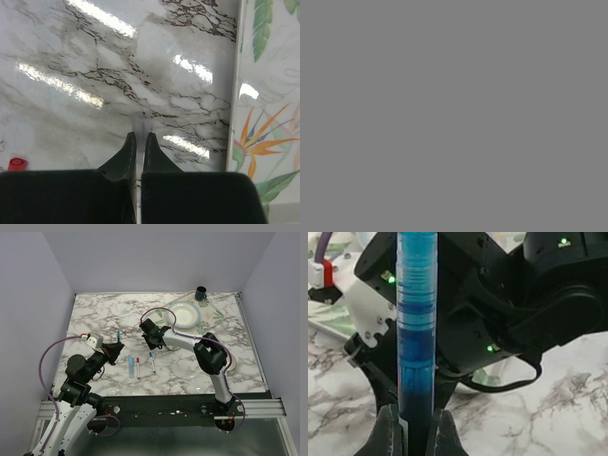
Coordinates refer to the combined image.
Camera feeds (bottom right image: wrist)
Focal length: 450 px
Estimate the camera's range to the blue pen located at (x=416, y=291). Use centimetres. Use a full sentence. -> The camera is separated from the blue pen located at (x=416, y=291) by 10.5 centimetres.
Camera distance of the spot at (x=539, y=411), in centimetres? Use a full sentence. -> The range from the camera to the spot at (x=539, y=411) is 53.9 centimetres.
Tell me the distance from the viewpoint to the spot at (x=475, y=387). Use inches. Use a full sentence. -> The spot at (x=475, y=387) appears at a camera distance of 19.6 inches.
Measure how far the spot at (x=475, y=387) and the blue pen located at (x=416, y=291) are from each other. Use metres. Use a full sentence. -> Taking depth into account, the spot at (x=475, y=387) and the blue pen located at (x=416, y=291) are 0.400 metres apart.
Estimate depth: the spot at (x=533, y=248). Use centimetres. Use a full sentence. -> The z-distance from the camera to the spot at (x=533, y=248) is 28.6 centimetres.
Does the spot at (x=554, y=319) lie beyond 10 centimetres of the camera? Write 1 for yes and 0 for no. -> 1
